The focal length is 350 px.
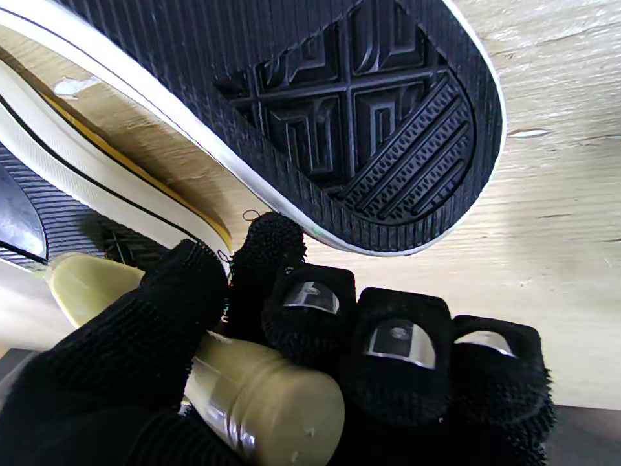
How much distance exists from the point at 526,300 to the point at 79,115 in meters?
0.26

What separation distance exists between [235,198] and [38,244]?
0.10 metres

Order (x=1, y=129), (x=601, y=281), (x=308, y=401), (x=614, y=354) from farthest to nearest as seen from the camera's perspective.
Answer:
1. (x=614, y=354)
2. (x=601, y=281)
3. (x=1, y=129)
4. (x=308, y=401)

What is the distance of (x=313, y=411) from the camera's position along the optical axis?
0.06 m

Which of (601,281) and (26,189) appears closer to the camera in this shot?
(26,189)

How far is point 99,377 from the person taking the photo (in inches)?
2.28

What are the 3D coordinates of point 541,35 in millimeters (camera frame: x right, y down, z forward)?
(69, -59, 110)

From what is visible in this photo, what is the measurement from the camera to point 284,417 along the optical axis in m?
0.06

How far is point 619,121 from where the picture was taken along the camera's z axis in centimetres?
12.4

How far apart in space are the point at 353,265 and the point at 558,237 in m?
0.11

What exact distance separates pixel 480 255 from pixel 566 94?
3.52 inches

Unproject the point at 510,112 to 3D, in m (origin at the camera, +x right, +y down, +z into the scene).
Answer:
(0.070, -0.042, 0.129)

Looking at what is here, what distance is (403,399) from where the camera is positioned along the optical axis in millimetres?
63

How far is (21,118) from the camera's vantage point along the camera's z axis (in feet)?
0.48

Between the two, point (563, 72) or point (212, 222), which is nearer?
point (563, 72)

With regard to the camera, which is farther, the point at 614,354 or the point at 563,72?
the point at 614,354

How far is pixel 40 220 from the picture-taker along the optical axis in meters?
0.15

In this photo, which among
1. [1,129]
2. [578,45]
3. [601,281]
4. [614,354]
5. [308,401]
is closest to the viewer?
[308,401]

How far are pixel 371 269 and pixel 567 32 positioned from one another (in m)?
0.14

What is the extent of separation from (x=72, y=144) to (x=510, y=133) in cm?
18.3

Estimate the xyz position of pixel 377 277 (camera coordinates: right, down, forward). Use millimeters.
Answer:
(42, 28, 227)

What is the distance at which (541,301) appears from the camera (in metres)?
0.20

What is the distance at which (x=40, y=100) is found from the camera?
0.510 feet
